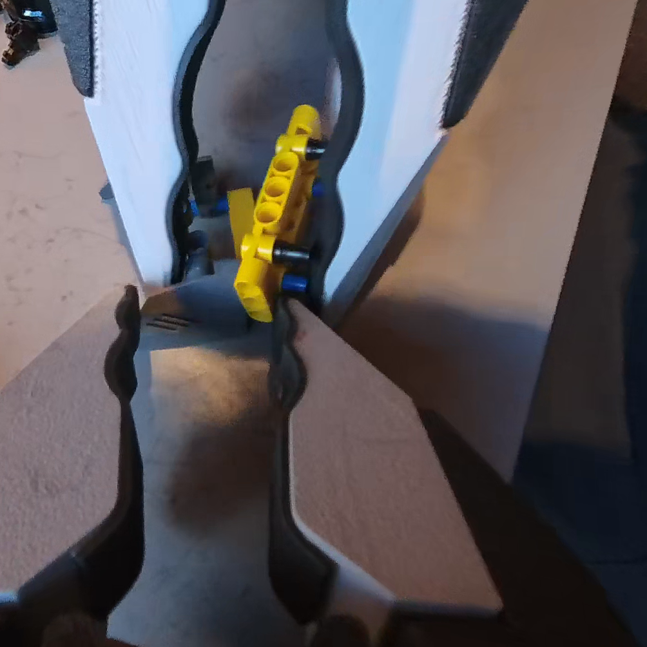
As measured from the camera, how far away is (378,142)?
12.3 cm

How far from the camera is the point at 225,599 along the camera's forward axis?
0.133 m

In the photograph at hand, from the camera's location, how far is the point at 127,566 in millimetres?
68

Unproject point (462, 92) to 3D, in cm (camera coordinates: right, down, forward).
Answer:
(2.6, -4.7, 11.9)

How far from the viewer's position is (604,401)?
29.3 centimetres

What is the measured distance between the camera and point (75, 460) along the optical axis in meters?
0.074

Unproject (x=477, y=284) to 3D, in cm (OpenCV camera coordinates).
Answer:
(4.2, -1.1, 17.3)

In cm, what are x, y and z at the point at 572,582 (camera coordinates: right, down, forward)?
(2.9, 3.3, 7.2)

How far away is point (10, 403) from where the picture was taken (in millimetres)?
82

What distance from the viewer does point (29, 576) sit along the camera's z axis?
57mm

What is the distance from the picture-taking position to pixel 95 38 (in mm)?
105

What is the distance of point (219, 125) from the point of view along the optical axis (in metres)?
0.178
